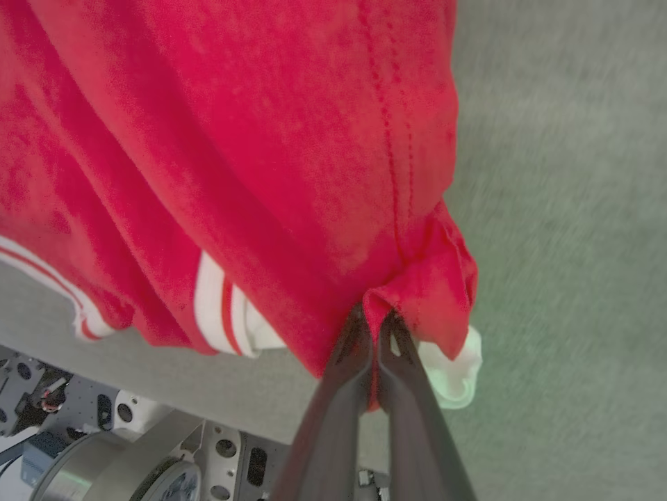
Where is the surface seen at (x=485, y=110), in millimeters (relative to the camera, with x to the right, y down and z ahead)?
(47, -44, 103)

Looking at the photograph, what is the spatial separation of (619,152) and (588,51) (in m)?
0.031

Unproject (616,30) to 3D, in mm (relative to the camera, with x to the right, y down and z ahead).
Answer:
(81, -63, 87)

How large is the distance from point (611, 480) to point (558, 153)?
12.3 cm

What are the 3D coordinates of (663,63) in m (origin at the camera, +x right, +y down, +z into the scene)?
(0.094, -0.054, 0.086)

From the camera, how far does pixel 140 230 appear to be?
131mm

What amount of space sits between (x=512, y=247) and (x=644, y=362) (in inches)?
2.39

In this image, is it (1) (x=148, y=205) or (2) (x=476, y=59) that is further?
(1) (x=148, y=205)

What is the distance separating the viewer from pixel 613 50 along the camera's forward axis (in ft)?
0.290

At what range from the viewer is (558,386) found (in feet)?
0.375

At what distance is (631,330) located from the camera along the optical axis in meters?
0.104

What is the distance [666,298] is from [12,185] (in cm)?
24.7

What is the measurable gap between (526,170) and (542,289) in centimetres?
4.0

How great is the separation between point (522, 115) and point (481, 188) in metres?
0.025

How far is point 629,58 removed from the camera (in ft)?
0.288

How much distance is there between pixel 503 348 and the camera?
11.6 cm

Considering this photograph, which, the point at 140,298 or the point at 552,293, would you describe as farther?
the point at 140,298

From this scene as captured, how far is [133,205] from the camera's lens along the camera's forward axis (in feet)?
0.431

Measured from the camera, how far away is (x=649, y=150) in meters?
0.091

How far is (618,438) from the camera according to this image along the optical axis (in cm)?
11.1
